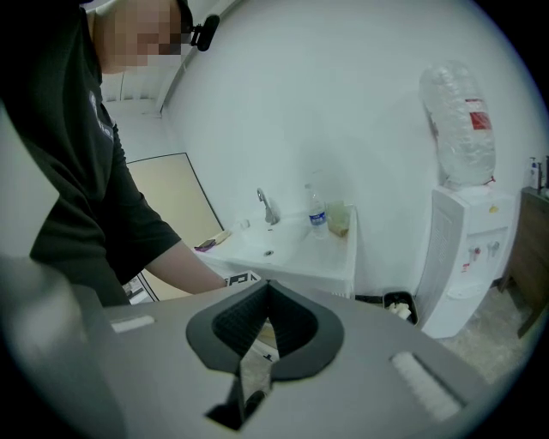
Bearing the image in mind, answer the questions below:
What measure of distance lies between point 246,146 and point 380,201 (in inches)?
35.32

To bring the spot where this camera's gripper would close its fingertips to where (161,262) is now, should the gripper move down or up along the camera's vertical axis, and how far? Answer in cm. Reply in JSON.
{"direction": "down", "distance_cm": 4.6}

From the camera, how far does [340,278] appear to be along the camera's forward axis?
267 mm

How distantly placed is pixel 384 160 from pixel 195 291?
86.0cm

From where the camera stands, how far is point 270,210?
83.8cm

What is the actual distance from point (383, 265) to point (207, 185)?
5.410ft

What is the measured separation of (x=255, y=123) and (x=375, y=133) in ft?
2.29

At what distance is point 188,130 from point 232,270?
5.004ft

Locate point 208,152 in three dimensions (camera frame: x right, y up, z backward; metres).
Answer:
(-0.611, 0.612, -1.079)

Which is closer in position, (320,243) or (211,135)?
(320,243)

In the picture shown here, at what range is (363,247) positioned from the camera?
2.211 feet

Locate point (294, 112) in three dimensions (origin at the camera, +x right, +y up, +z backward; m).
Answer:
(0.121, 0.575, -0.597)

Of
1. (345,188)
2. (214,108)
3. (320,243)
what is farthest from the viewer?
(214,108)

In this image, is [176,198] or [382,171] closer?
[382,171]

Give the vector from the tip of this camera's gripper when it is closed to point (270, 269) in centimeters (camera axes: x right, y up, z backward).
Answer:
(0.1, -11.3, -28.1)

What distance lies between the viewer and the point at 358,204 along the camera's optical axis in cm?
61.2

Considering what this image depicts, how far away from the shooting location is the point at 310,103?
534mm

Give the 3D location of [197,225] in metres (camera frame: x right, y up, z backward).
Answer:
(-0.775, -0.086, -1.231)

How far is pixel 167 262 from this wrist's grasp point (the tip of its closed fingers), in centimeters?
25.5

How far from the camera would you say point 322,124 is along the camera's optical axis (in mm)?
557

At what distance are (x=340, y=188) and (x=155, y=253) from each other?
776 millimetres

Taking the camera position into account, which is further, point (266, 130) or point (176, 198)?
point (176, 198)

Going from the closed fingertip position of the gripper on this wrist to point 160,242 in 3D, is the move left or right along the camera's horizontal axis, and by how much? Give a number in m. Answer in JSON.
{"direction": "left", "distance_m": 0.234}

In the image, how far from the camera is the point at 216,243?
912 millimetres

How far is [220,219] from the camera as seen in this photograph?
1.36 m

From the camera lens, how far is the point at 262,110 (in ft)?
2.23

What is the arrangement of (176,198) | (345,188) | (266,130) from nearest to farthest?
(345,188), (266,130), (176,198)
